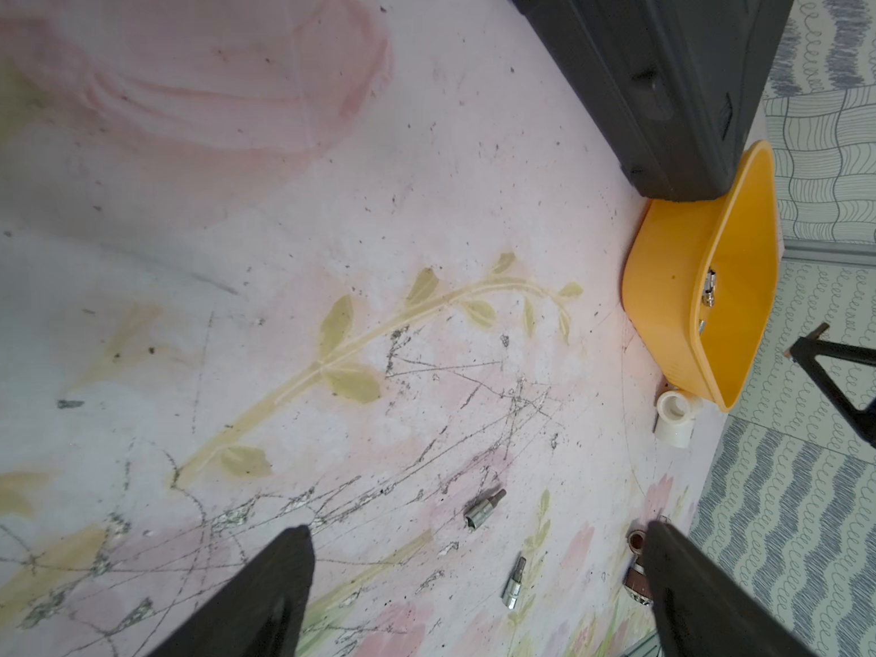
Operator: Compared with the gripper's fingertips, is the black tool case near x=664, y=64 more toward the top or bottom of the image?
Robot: Top.
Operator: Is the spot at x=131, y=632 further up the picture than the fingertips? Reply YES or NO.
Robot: NO.
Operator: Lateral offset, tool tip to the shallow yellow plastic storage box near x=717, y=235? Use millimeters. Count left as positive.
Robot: -161
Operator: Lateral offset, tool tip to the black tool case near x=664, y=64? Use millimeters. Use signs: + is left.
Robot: -88
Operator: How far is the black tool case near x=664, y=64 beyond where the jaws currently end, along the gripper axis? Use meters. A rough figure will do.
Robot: 0.15
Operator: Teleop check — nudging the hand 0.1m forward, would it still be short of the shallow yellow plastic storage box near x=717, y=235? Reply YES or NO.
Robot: YES.
